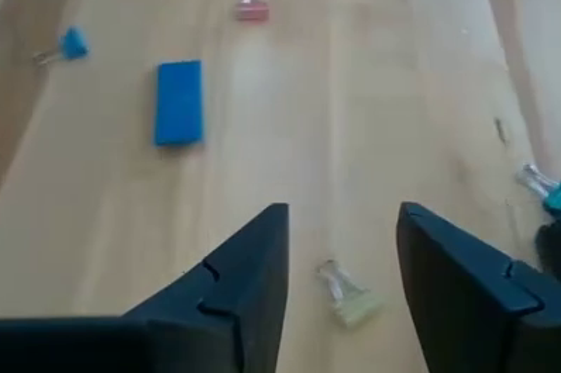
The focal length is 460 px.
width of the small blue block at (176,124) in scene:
2 centimetres
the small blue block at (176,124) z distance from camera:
20 centimetres
